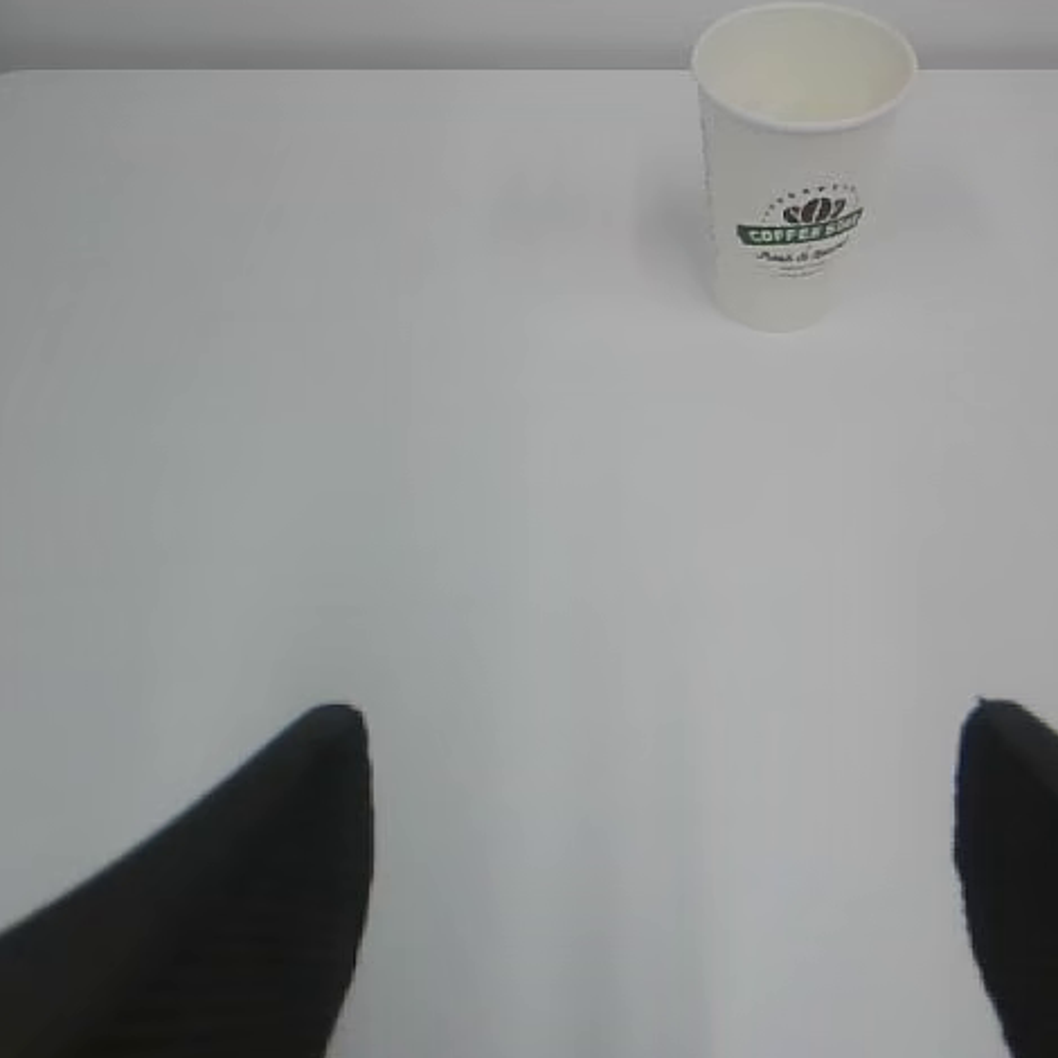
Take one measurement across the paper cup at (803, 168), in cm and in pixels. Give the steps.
Actual span ≈ 7.5 cm
Edge pixels: (705, 140), (873, 189)
Span in pixels = √((873 − 705)² + (189 − 140)²) = 175 px
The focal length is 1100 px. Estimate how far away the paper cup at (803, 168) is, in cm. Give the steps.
Depth = focal length × actual span / span in pixels = 1100 × 7.5 / 175 = 47.1 cm
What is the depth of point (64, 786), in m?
0.37
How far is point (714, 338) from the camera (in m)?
0.52
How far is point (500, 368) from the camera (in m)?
0.51
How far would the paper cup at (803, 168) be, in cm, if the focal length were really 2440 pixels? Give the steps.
Depth = focal length × actual span / span in pixels = 2440 × 7.5 / 175 = 104.6 cm
